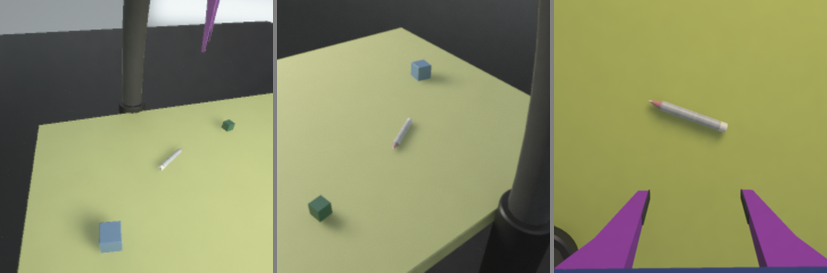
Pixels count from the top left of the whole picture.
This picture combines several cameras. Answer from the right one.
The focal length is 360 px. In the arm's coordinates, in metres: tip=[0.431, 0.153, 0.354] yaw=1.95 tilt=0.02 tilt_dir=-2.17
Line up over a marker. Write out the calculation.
Marker: pixel (690, 115)
Spot straight below the gripper: (697, 94)
Gap right in the picture ≈ -0.008 m
Gap up in the picture ≈ -0.024 m
Picture right, in the arm's axes = (cos(yaw), sin(yaw)) = (cos(1.95), sin(1.95)) = (-0.370, 0.929)
Picture up, in the arm's axes = (-sin(yaw), cos(yaw)) = (-0.929, -0.370)
Move = gap right × picture right + gap up × picture up = -0.008 × (-0.370, 0.929) + (-0.024) × (-0.929, -0.370) = (0.025, 0.001) m
Target = tip + move = (0.431, 0.153) + (0.025, 0.001) = (0.456, 0.154) m
Distance to move = √(0.025² + 0.001²) = 0.025 m
Lined up before moving (within 0.02 m)? 0.025 ≥ 0.02, so no
